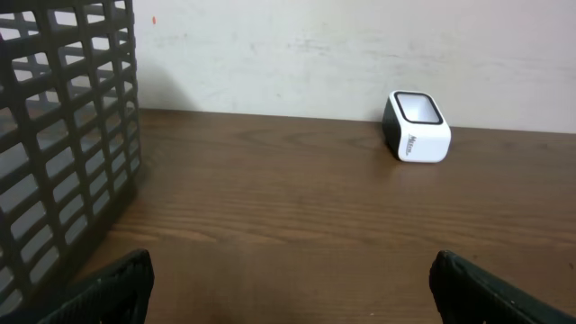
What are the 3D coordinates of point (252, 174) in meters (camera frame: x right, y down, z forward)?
(-0.054, 0.016, 0.422)

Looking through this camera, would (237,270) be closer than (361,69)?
Yes

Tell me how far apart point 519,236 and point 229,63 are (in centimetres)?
51.0

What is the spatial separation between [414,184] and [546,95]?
0.44m

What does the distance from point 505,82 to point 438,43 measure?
182 mm

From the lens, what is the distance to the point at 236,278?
0.28 metres

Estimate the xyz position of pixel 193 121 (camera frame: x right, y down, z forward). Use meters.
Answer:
(-0.178, -0.076, 0.542)

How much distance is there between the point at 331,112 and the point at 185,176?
12.78 inches

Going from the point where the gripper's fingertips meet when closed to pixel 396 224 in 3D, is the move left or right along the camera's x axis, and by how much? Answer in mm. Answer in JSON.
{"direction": "right", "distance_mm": 133}

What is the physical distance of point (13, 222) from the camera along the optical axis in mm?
182

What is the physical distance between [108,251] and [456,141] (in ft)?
2.00

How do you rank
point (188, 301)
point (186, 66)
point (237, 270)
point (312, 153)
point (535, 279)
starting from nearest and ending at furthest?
point (188, 301)
point (237, 270)
point (535, 279)
point (312, 153)
point (186, 66)

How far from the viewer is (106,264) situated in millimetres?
276

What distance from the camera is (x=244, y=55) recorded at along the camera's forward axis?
52.3cm

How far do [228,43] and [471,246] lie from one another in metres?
0.48

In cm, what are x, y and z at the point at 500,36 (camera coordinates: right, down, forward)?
(39.6, -23.7, 54.2)

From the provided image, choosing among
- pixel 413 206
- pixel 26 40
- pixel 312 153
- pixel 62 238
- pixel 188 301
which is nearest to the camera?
pixel 26 40

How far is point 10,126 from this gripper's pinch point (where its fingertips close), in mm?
188

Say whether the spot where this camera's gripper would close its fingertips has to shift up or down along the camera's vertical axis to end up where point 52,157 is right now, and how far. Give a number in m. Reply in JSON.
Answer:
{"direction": "up", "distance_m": 0.037}

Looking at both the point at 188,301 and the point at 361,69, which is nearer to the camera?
the point at 188,301

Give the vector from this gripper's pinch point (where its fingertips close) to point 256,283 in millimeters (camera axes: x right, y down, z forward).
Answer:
(-31, 80, 180)

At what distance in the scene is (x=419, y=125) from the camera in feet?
1.52

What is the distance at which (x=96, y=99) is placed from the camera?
0.24m

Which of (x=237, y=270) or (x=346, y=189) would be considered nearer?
(x=237, y=270)

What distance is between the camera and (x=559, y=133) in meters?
0.67

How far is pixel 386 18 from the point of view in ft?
1.67

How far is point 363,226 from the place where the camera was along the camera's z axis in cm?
35.4
